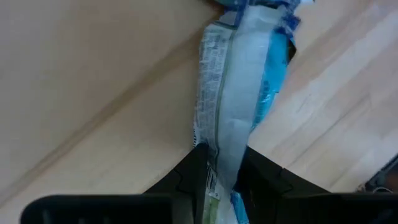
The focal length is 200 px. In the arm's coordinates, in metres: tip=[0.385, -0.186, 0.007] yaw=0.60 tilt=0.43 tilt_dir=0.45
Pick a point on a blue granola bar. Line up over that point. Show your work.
Blue granola bar: at (233, 118)
Spot straight below the gripper: (208, 137)
Error right in the image ≈ -0.003 m
Error up in the image ≈ 0.026 m
Image right, in the arm's axes = (cos(yaw), sin(yaw)) = (cos(0.60), sin(0.60)) = (0.825, 0.565)
Image up, in the arm's axes = (-sin(yaw), cos(yaw)) = (-0.565, 0.825)
Move = error right × image right + error up × image up = -0.003 × (0.825, 0.565) + 0.026 × (-0.565, 0.825) = (-0.017, 0.020) m
Target = tip + move = (0.385, -0.186) + (-0.017, 0.020) = (0.368, -0.166) m
Length of the move = √((-0.017)² + 0.020²) = 0.026 m
Lined up before the move (within 0.02 m)? 0.026 ≥ 0.02, so no
